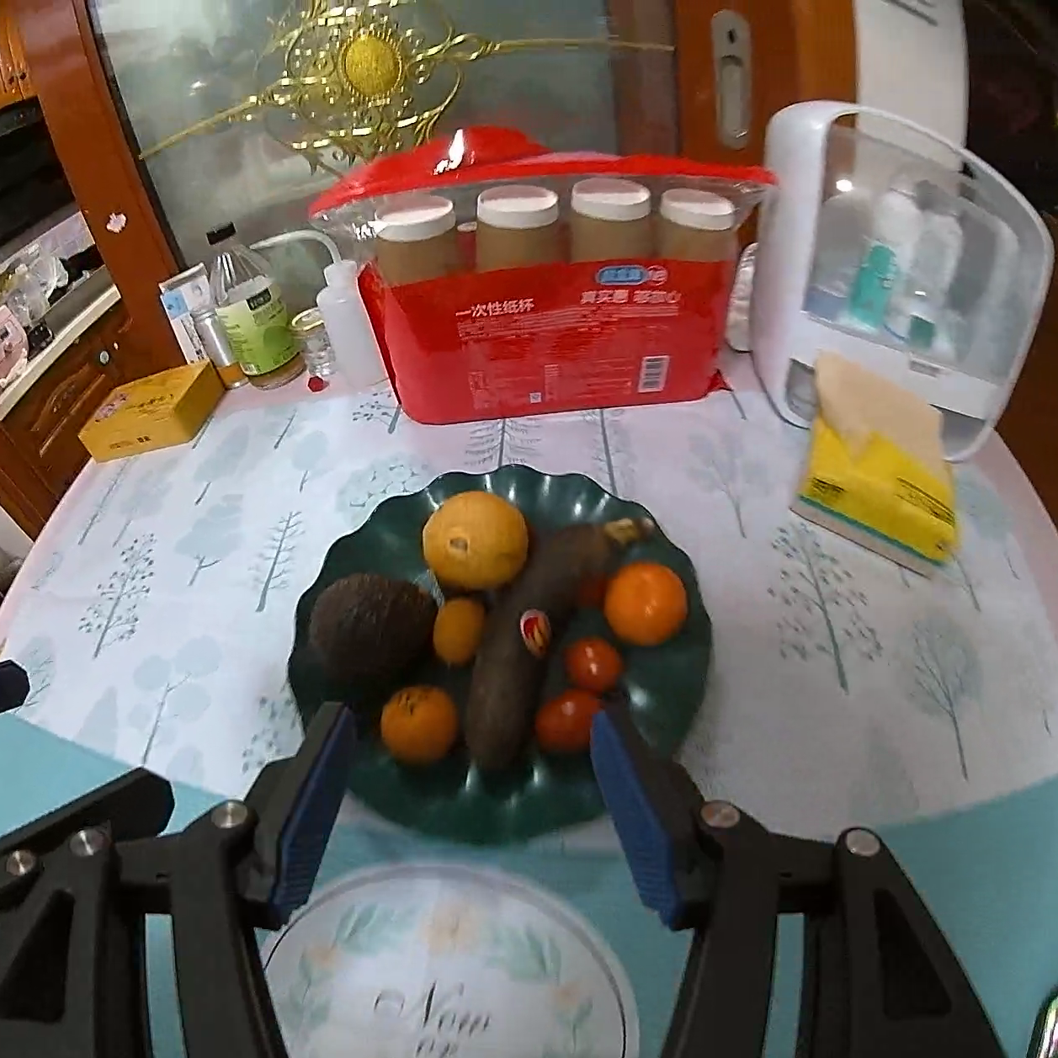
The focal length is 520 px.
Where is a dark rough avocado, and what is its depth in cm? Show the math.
Pixel: (374, 632)
Edges: (307, 627), (426, 653)
Span in pixels = √((426 - 307)² + (653 - 627)²) = 122 px
True span ≈ 6.7 cm
Depth = focal length × true span / span in pixels = 520 × 6.7 / 122 = 28.6 cm
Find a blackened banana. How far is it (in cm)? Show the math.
Pixel: (526, 657)
Edges: (466, 748), (599, 523)
Span in pixels = √((599 - 466)² + (748 - 523)²) = 261 px
True span ≈ 13.8 cm
Depth = focal length × true span / span in pixels = 520 × 13.8 / 261 = 27.5 cm
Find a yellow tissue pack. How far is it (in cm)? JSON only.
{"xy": [879, 481], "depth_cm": 26.4}
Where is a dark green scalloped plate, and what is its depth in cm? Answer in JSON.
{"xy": [690, 674], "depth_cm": 25.0}
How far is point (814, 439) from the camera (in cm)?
30.3
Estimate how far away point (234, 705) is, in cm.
30.2
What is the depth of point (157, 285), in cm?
49.3
